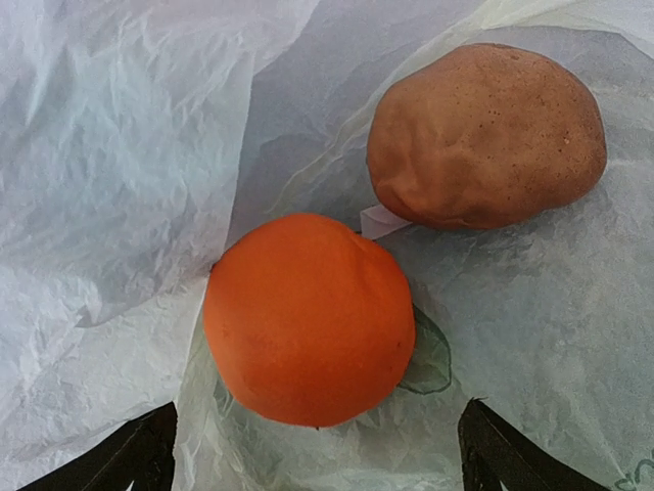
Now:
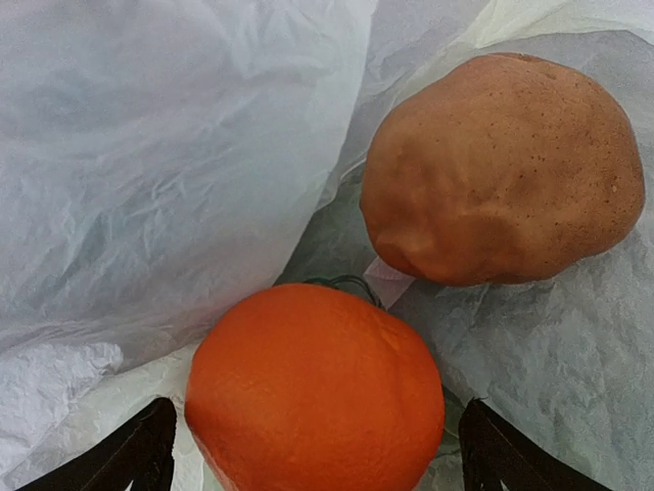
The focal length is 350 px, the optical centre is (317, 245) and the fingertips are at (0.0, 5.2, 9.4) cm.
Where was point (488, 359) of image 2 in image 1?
[473, 301]
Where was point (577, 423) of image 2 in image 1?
[555, 367]
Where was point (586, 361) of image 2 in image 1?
[561, 311]
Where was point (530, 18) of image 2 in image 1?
[533, 11]
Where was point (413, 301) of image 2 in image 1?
[409, 251]
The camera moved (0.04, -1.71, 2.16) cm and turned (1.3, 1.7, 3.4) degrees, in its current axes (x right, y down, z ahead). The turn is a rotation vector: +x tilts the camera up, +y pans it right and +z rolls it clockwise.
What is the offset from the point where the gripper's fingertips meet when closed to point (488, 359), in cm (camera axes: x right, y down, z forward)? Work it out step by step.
In image 1: (473, 301)
Lens distortion: too large to triangulate
Depth ≈ 10.5 cm
Right of the camera ≈ 5.8 cm
Down from the camera ≈ 3.9 cm
Offset = (right, down, depth) - fingertips = (5.8, 3.9, 10.5) - (0.0, 5.2, 9.4) = (5.8, -1.3, 1.1) cm
If I closed now, would that point be between the fingertips? no
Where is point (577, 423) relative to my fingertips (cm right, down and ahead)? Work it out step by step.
In image 1: (555, 367)
Lens distortion: too large to triangulate
Depth ≈ 8.3 cm
Right of the camera ≈ 8.6 cm
Down from the camera ≈ 5.9 cm
Offset = (right, down, depth) - fingertips = (8.6, 5.9, 8.3) - (0.0, 5.2, 9.4) = (8.6, 0.7, -1.1) cm
If I closed now, would that point be between the fingertips? no
